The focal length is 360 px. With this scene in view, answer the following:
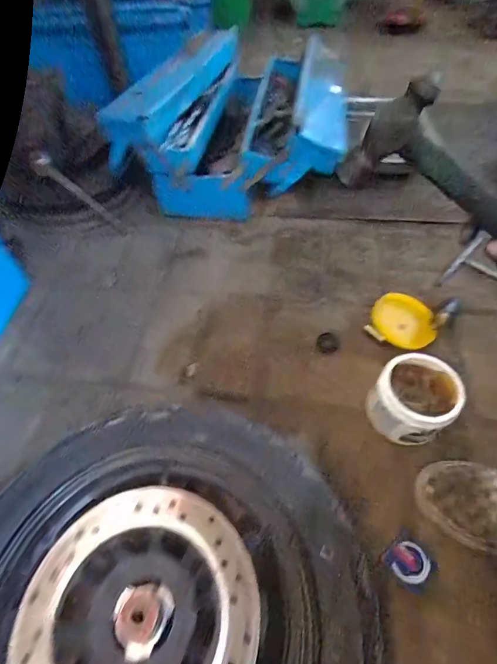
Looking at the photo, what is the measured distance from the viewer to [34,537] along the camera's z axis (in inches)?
15.44

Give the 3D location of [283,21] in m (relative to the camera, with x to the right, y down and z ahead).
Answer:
(0.149, -1.308, 1.537)

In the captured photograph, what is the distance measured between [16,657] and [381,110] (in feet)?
4.318

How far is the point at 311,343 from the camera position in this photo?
61.6 cm

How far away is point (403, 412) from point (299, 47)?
5.135 feet

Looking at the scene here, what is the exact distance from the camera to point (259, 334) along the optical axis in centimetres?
62.1

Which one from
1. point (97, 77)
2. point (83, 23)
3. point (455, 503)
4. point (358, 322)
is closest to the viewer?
point (455, 503)

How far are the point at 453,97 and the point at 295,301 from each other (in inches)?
33.89

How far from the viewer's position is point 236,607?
0.327 m

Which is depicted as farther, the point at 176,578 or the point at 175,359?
the point at 175,359

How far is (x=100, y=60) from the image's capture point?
1057 millimetres

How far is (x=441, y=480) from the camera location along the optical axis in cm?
44.5

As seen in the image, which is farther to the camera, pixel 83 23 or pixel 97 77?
pixel 97 77

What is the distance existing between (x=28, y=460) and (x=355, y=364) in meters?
0.501

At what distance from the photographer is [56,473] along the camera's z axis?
42.0cm

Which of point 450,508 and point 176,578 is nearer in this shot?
point 176,578

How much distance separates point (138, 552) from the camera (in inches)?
14.09

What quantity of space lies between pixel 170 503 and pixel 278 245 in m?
0.528

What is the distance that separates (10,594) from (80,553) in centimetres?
8.8

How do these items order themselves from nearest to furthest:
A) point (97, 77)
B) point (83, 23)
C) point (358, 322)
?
point (358, 322) → point (83, 23) → point (97, 77)

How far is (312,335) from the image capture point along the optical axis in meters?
0.625

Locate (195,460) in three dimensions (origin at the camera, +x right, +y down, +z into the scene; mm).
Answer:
(-63, 153, 432)

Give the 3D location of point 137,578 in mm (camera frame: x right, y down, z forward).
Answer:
(-108, 239, 351)
